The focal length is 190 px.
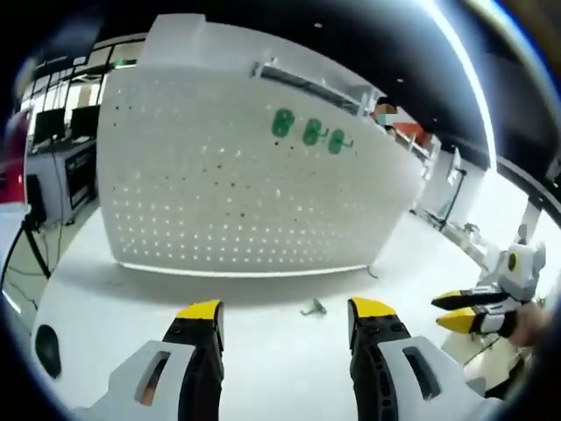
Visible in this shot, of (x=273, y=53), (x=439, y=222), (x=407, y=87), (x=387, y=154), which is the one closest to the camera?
(x=387, y=154)

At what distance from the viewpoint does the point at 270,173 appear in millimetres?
291

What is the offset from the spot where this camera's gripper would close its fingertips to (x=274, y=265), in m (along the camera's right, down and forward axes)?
(-0.016, 0.061, 0.277)

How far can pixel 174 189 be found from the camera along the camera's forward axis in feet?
0.822

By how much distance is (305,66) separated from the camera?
2175 millimetres

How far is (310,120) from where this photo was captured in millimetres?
265

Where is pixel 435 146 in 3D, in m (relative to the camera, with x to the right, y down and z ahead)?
(3.698, -1.648, 3.187)

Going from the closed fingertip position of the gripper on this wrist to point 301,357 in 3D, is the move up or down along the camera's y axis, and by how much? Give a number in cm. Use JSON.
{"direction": "down", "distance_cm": 19.2}

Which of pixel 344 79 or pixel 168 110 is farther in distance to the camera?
pixel 344 79

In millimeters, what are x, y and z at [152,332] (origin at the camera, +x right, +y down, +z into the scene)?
(-211, 191, 199)

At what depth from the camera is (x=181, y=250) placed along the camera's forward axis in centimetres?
30.8

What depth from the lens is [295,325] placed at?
30.8cm

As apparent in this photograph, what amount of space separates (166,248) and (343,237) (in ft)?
1.260

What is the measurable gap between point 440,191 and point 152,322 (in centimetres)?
563.6

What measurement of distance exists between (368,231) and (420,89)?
333.3 centimetres

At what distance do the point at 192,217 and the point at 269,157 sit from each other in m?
0.160

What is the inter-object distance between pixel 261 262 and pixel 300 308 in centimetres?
12.7

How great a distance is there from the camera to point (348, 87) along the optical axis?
2.526m

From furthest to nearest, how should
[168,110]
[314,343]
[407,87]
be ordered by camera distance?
[407,87] > [314,343] > [168,110]

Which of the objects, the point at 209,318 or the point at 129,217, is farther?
the point at 129,217

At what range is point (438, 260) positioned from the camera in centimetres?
76.6

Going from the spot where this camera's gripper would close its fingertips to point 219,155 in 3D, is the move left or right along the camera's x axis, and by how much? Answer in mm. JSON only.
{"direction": "left", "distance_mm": 90}

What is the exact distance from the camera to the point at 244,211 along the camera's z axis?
312 millimetres

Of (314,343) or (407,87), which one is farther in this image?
(407,87)

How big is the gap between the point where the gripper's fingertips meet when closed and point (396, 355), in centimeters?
9.3

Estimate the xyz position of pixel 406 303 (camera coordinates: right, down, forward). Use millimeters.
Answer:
(367, 264, 421)

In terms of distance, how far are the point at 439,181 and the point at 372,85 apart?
3167mm
